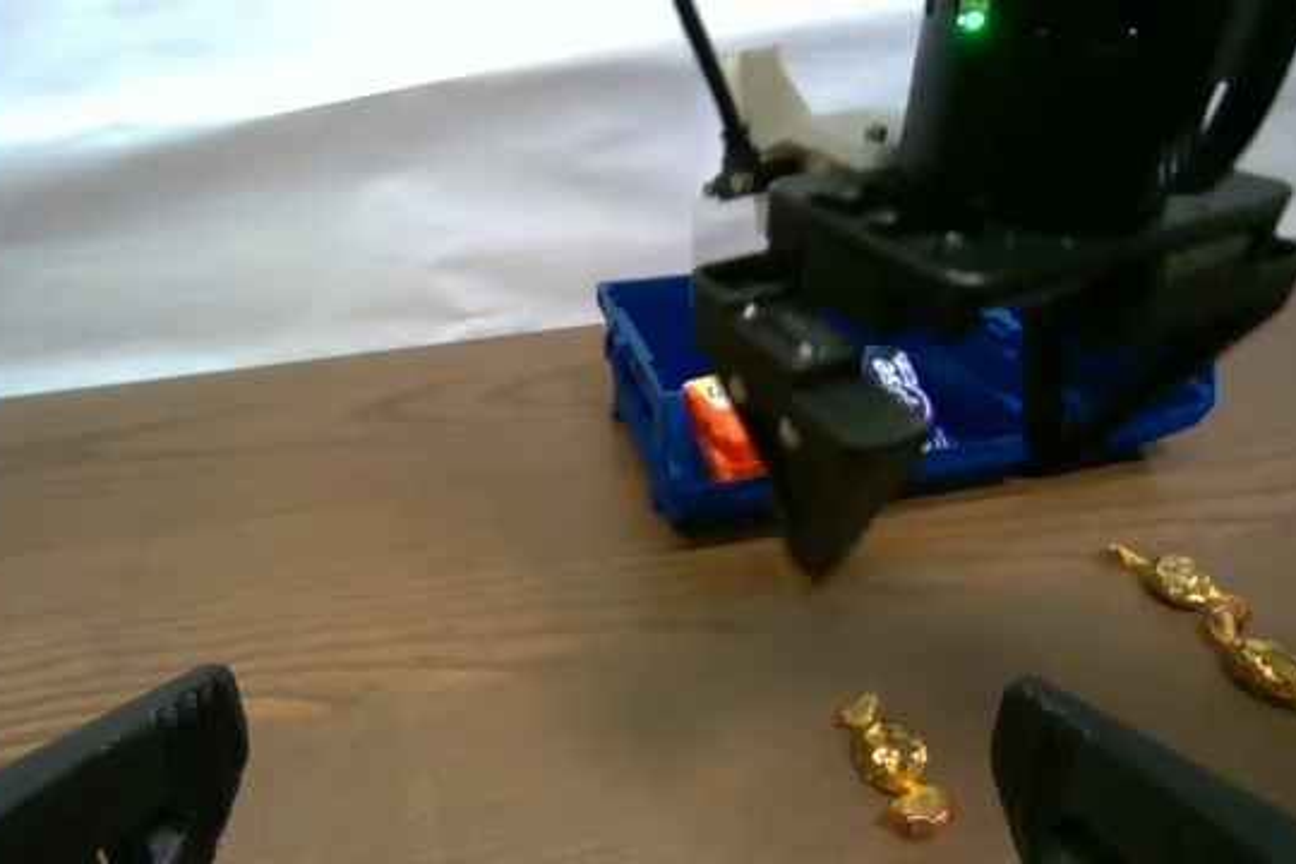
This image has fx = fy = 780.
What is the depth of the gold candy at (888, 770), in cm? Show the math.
Real size ~ 2.4 cm
Opposite edges: (868, 783), (926, 748)
Size in pixels = sqrt((926 - 868)**2 + (783 - 748)**2) = 68 px
Distance from the camera = focal length * real size / size in pixels = 780 * 2.4 / 68 = 27.5 cm
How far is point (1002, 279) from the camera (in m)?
0.143
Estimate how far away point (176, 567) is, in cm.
39.3
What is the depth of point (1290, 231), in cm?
73.1
